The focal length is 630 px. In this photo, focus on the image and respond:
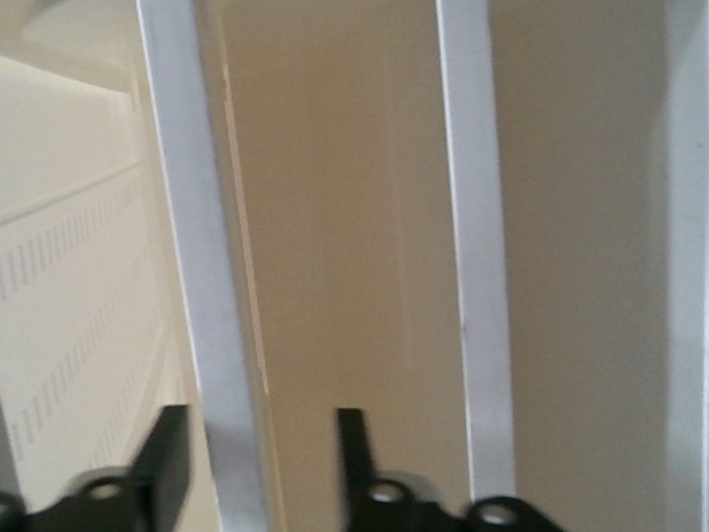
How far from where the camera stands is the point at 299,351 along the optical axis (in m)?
0.49

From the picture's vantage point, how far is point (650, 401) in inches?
8.07

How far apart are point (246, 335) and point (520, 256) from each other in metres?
0.15

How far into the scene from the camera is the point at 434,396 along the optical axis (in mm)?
194

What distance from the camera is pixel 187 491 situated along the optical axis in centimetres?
16.1

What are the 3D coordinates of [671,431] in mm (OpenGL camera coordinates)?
(94, -49, -197)

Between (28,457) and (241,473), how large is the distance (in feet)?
0.26

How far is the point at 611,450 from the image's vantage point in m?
0.23

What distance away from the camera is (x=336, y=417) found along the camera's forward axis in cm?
16.0

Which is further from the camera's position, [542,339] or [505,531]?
[542,339]

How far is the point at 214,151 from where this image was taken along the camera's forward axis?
5.08 inches

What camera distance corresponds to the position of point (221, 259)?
0.13 metres

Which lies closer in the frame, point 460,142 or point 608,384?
point 460,142

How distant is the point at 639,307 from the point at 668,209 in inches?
1.38

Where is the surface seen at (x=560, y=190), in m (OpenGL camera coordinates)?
(0.074, 0.028, -0.232)

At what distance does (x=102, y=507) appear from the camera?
0.11m

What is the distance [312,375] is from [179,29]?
39.1 cm

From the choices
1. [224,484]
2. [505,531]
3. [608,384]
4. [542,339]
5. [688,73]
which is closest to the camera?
[505,531]

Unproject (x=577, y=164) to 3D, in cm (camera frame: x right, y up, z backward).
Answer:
(7.6, 3.5, -22.0)

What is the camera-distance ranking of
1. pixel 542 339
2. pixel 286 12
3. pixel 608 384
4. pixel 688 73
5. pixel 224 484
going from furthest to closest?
pixel 542 339 > pixel 608 384 > pixel 286 12 > pixel 688 73 > pixel 224 484

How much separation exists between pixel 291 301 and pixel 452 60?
35.1 centimetres

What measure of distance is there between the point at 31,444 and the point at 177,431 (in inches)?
2.71

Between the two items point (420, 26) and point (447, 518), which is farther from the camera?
point (420, 26)
